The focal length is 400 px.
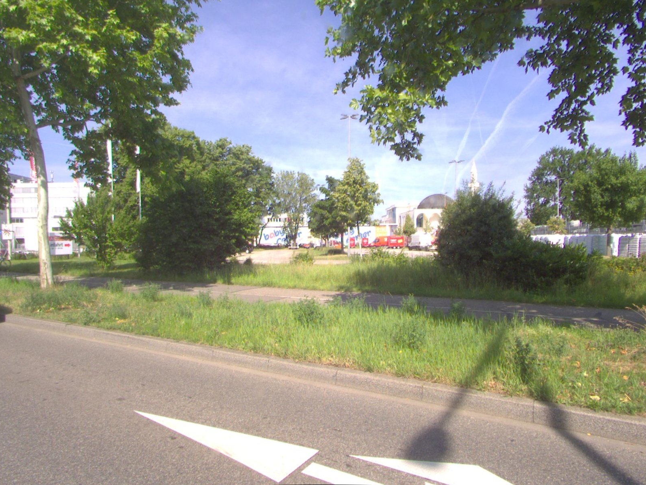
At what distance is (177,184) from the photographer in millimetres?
14556

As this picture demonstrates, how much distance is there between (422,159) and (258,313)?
4.14 meters

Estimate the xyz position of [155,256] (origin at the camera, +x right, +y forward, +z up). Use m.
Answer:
(-8.71, 20.48, -0.67)

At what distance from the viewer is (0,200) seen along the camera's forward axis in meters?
22.2

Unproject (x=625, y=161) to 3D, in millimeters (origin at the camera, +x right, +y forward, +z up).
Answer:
(20398, 27076, 5241)

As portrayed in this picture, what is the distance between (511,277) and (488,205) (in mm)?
2320

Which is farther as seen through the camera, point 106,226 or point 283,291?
point 106,226

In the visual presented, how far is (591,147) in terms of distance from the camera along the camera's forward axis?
724 centimetres

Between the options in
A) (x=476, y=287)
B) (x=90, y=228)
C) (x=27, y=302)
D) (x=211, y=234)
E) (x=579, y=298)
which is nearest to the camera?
(x=27, y=302)

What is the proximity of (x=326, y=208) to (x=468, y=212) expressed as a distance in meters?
26.7

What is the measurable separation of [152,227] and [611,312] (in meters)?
19.2

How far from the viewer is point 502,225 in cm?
1256

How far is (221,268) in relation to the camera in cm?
1835

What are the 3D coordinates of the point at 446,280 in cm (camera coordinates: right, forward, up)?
(406, 1309, -122)

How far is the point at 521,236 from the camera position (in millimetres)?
12433

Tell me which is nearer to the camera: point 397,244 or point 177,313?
point 177,313

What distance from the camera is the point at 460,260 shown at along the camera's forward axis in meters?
13.6

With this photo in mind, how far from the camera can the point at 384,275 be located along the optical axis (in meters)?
14.1

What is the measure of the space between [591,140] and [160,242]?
19.7m

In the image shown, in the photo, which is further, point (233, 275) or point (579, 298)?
point (233, 275)

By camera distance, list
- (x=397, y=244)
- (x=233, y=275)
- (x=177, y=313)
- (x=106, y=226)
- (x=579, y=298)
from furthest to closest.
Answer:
(x=397, y=244)
(x=106, y=226)
(x=233, y=275)
(x=579, y=298)
(x=177, y=313)

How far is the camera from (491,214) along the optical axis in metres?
12.6

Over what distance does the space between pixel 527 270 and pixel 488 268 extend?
50.6 inches
